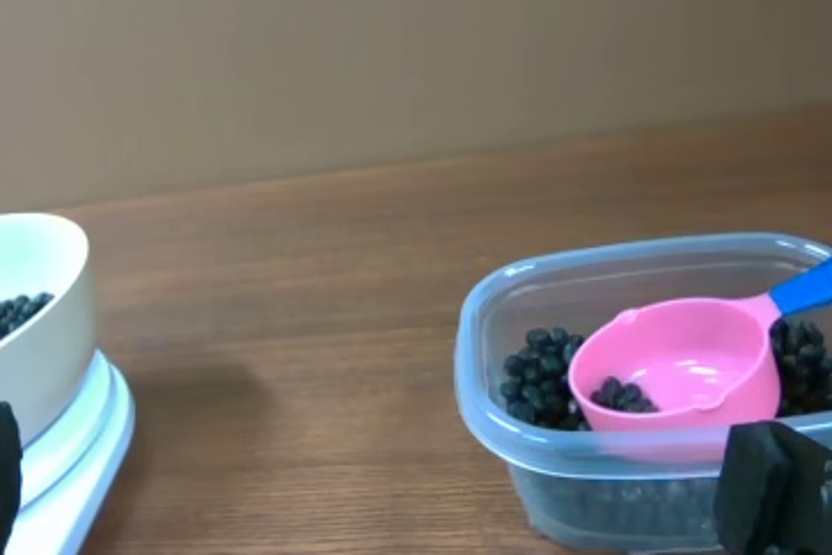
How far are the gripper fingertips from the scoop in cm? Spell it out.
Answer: twenty-three centimetres
